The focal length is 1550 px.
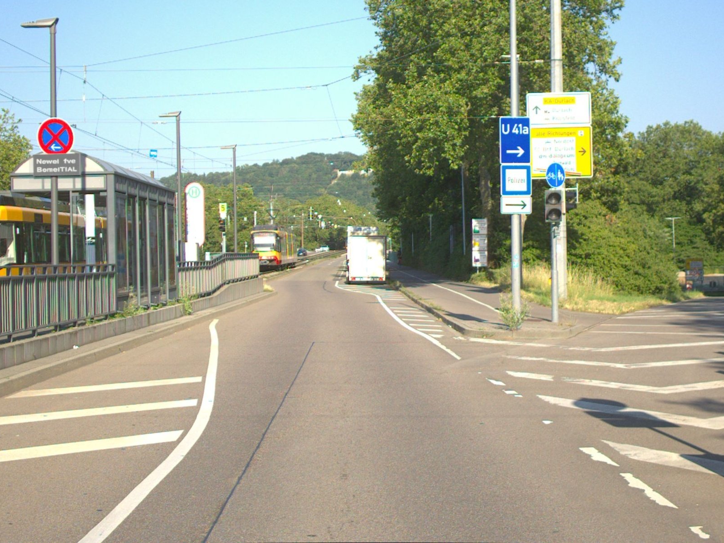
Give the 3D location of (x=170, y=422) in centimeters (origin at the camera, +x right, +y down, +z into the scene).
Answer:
(-192, 150, 1550)

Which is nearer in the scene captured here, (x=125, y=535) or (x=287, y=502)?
(x=125, y=535)

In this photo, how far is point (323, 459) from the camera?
12631 millimetres

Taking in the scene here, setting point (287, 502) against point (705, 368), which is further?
point (705, 368)

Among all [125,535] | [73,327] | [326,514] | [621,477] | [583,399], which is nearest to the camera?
[125,535]

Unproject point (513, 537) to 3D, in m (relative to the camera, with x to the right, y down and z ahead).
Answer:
(0.88, 1.53, 8.96)

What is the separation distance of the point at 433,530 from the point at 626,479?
2.67 m

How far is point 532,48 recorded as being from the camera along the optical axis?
197ft

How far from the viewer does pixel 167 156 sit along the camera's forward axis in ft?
211

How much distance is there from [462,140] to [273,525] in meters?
50.6

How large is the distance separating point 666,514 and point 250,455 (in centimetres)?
421

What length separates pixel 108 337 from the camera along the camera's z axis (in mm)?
24675

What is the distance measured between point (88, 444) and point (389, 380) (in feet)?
26.7

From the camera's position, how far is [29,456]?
41.9 ft

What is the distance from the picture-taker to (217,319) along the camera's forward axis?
39.0 meters

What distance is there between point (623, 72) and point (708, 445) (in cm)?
5236

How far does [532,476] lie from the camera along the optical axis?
11667mm

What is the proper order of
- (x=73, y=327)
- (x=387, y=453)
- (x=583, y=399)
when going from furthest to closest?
(x=73, y=327), (x=583, y=399), (x=387, y=453)

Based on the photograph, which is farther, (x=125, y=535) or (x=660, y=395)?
(x=660, y=395)

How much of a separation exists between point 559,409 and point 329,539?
8.21 m

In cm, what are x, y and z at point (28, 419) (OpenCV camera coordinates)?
(-335, 148, 1558)

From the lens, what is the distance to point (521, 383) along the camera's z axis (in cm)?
2059

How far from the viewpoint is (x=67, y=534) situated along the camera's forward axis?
29.9ft
